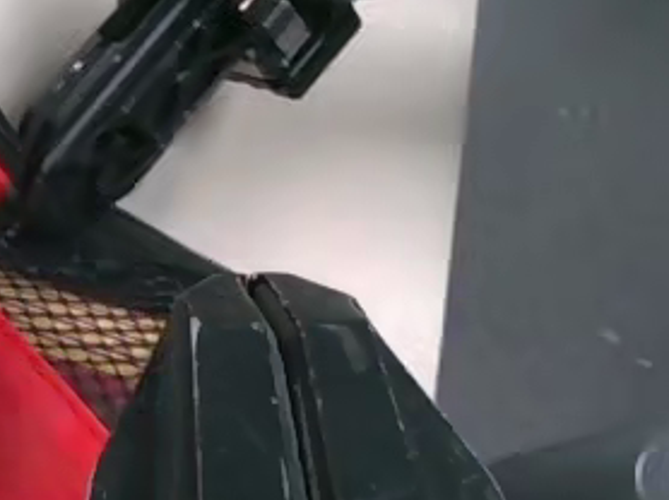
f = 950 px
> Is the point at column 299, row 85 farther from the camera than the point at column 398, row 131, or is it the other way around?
point at column 398, row 131
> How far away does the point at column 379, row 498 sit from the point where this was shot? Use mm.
64
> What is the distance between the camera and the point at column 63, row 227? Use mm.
223
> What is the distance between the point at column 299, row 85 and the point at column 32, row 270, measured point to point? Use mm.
83
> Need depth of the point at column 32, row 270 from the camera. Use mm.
213
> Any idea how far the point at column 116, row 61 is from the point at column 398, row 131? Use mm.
98
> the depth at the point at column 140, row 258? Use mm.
227
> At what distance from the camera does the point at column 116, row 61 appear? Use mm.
220
